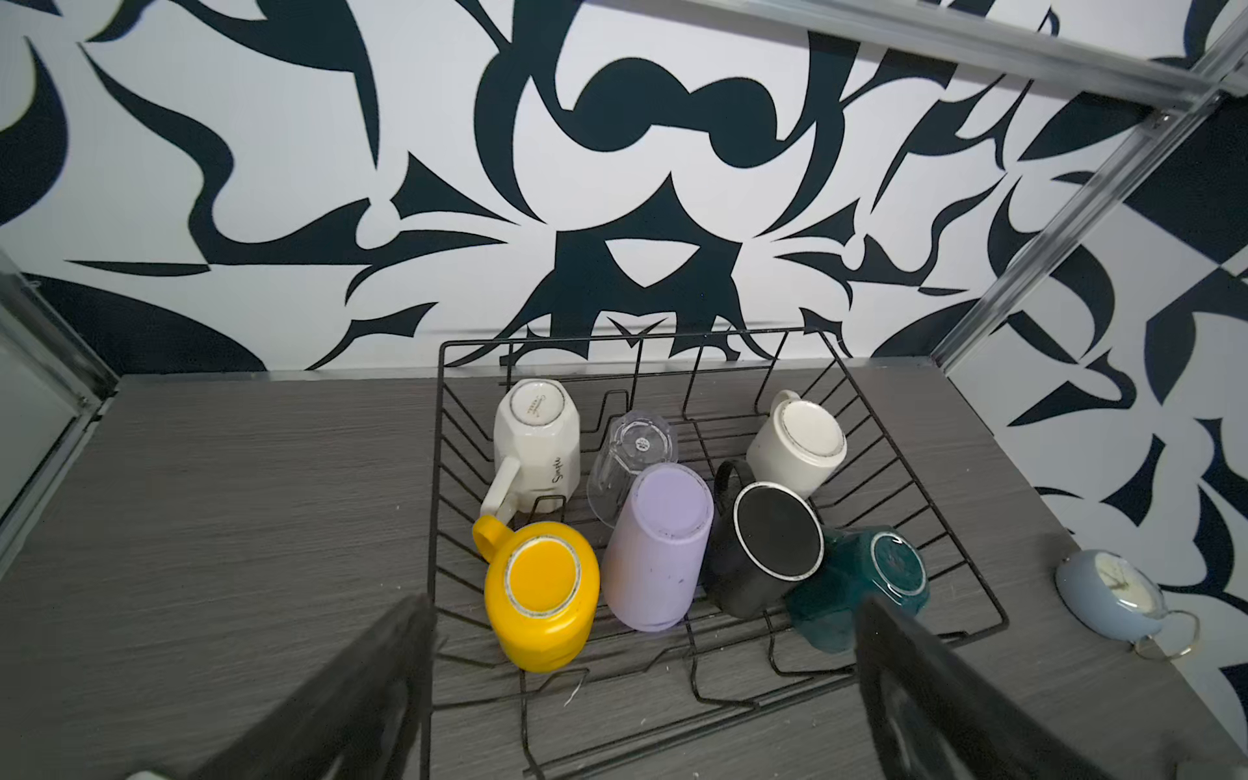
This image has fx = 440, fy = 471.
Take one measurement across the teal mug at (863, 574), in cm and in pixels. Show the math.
Physical size: about 12.2 cm
Opposite edges: (790, 615), (913, 548)
Size in the image = sqrt((913 - 790)^2 + (615 - 548)^2) = 140 px
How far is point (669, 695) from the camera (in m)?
0.378
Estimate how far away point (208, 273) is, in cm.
43.0
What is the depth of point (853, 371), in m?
0.718
